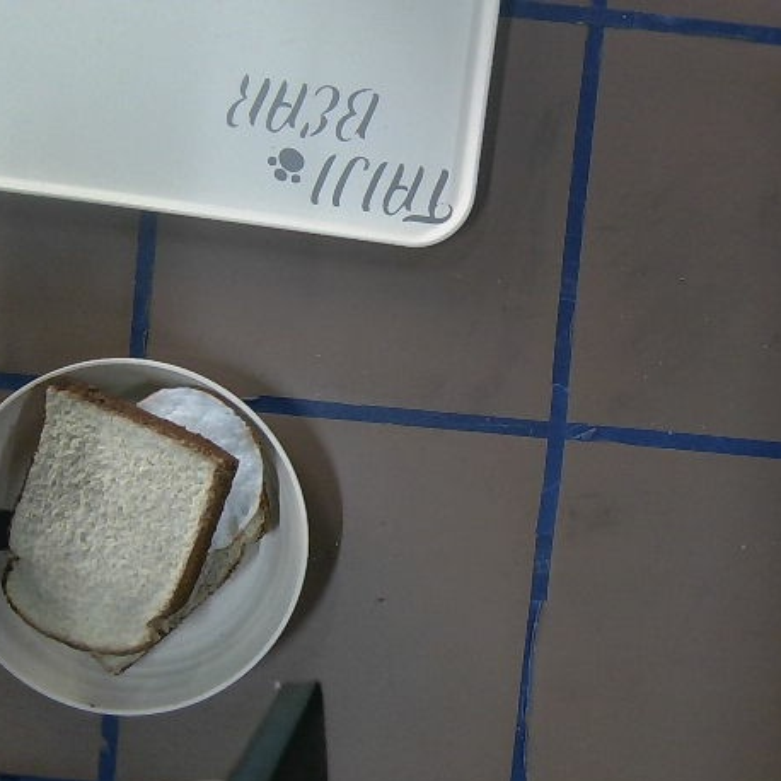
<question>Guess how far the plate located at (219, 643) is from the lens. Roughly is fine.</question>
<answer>46 cm</answer>
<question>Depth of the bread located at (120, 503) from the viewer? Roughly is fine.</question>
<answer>42 cm</answer>
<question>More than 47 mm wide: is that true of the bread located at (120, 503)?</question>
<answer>yes</answer>
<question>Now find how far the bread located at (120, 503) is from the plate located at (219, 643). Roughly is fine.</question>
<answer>10 cm</answer>
